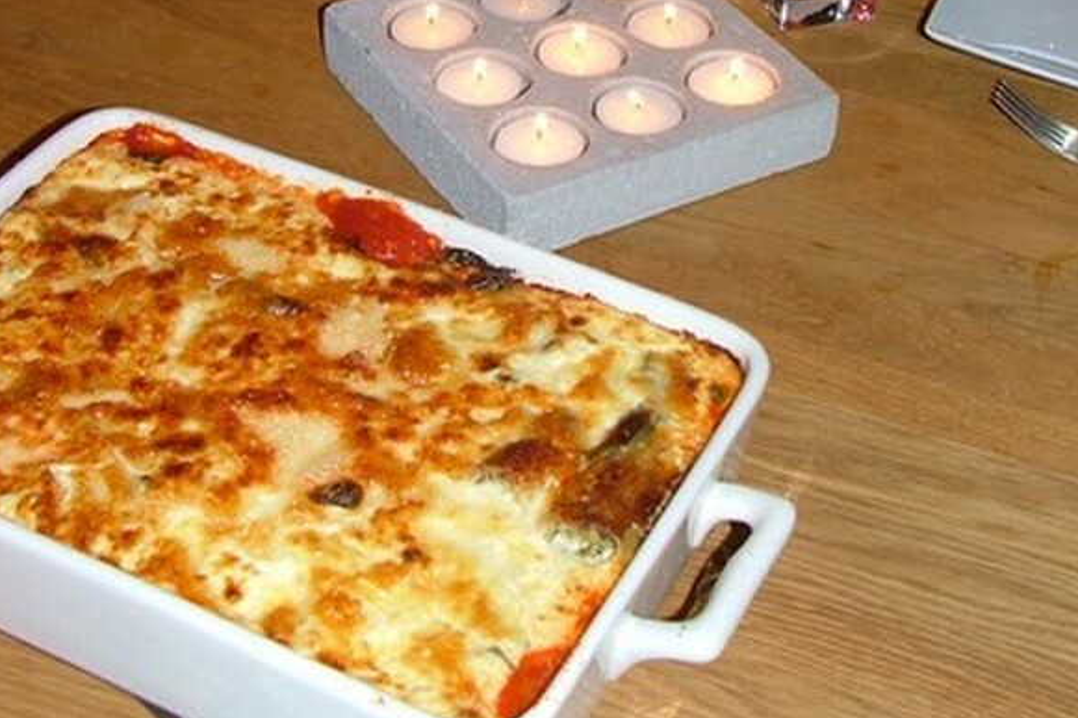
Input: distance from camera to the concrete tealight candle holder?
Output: about 1.27 metres
